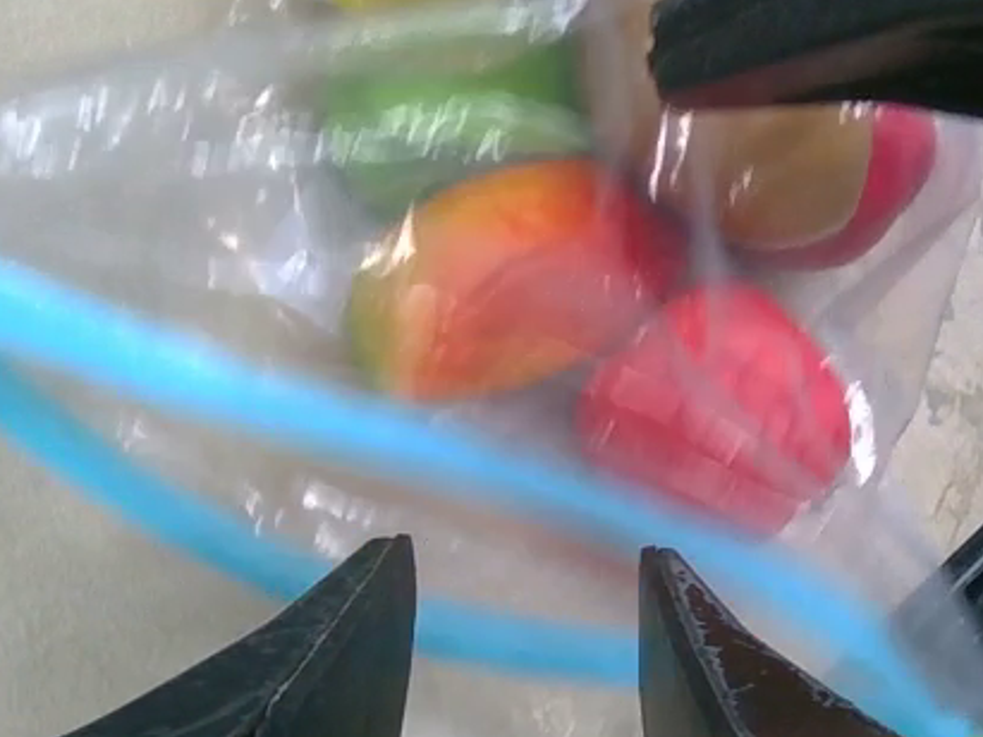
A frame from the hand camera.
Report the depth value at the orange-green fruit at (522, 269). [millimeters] about 234 mm
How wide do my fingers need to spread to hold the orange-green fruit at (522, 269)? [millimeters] about 49 mm
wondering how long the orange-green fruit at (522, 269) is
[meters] about 0.078 m
